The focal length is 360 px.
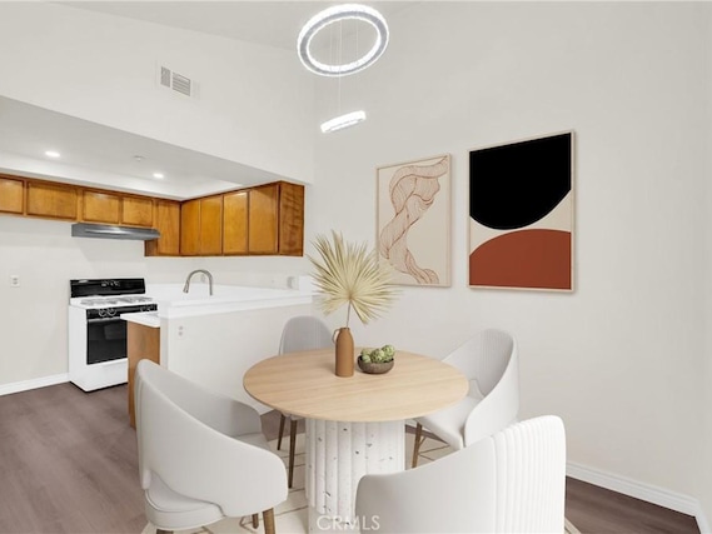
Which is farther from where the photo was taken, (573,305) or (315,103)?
(315,103)

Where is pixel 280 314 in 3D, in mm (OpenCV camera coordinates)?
(-678, 433, 3355)

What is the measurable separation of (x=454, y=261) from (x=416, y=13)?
80.6 inches

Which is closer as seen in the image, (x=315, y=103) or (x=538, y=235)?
(x=538, y=235)

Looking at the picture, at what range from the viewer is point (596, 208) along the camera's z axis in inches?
82.3

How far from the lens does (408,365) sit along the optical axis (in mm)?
1939

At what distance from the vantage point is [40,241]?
4040 mm

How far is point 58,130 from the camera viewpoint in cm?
233

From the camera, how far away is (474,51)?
8.48 feet

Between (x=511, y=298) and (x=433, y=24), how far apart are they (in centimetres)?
218

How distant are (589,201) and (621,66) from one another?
762mm

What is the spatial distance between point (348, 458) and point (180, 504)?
659mm

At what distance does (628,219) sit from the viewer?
1.99 meters

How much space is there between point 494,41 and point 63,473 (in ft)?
12.9

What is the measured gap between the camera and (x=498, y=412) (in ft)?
5.69

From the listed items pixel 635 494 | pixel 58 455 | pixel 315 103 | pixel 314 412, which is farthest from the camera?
pixel 315 103

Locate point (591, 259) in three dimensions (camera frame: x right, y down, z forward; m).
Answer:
(1.40, -0.04, 2.11)

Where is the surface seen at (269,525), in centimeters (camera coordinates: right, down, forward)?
(-30, 91, 130)

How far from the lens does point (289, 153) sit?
11.2 ft

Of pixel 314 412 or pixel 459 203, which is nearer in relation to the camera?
pixel 314 412

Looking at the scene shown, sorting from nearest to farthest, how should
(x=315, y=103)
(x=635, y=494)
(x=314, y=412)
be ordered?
(x=314, y=412) → (x=635, y=494) → (x=315, y=103)

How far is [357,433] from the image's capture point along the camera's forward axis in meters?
1.60

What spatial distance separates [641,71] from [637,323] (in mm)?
1387
